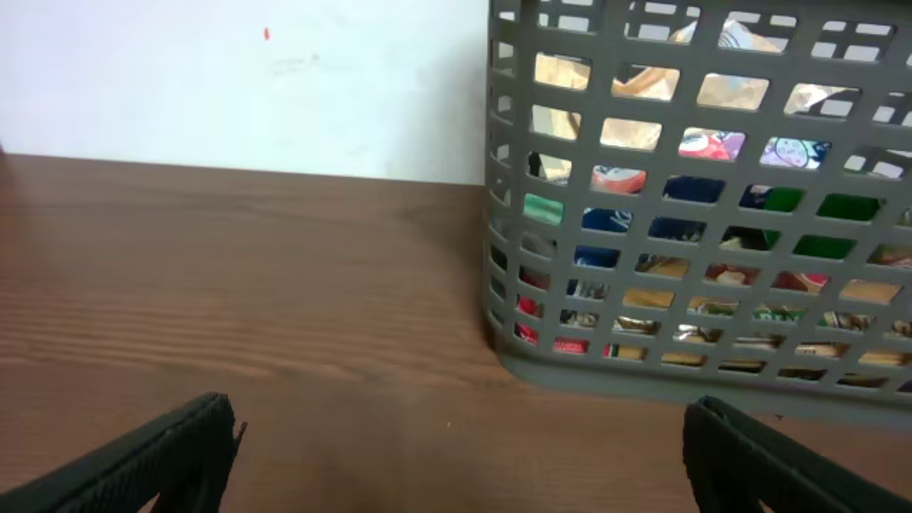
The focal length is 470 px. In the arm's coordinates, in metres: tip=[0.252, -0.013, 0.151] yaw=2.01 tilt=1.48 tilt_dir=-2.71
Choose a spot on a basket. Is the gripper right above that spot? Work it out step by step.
Basket: pixel (698, 163)
Going straight down, the gripper lands: below the picture
Offset right in the picture ≈ 0.109 m
Offset up in the picture ≈ 0.139 m
Picture right, in the arm's axes = (cos(yaw), sin(yaw)) = (cos(2.01), sin(2.01)) = (-0.425, 0.905)
Picture up, in the arm's axes = (-sin(yaw), cos(yaw)) = (-0.905, -0.425)
Move = offset right × picture right + offset up × picture up = 0.109 × (-0.425, 0.905) + 0.139 × (-0.905, -0.425) = (-0.172, 0.040) m
Target = tip + move = (0.252, -0.013) + (-0.172, 0.040) = (0.080, 0.027) m
Distance to move = √((-0.172)² + 0.040²) = 0.177 m
Lined up (within 0.02 m)? 0.177 ≥ 0.02, so no
